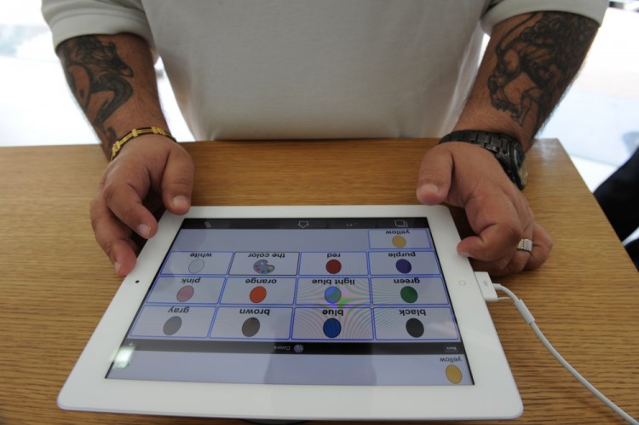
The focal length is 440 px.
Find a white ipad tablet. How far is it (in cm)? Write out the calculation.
Location: (300, 322)
Endpoints: (99, 325), (487, 318)
Size in the image = √((487 - 99)² + (325 - 318)²) = 388 px
Physical size ≈ 24.9 cm
Distance from the camera = focal length · physical size / size in the image = 440 · 24.9 / 388 = 28.2 cm
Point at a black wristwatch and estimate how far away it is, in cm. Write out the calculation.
Location: (498, 149)
Endpoints: (452, 131), (527, 169)
Size in the image = √((527 - 452)² + (169 - 131)²) = 84 px
Physical size ≈ 7.2 cm
Distance from the camera = focal length · physical size / size in the image = 440 · 7.2 / 84 = 37.7 cm
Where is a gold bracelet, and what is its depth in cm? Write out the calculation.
Location: (135, 135)
Endpoints: (111, 147), (165, 130)
Size in the image = √((165 - 111)² + (147 - 130)²) = 57 px
Physical size ≈ 5.4 cm
Distance from the camera = focal length · physical size / size in the image = 440 · 5.4 / 57 = 41.7 cm
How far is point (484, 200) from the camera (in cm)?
33.1
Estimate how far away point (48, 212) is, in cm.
40.3
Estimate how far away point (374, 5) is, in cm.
43.7
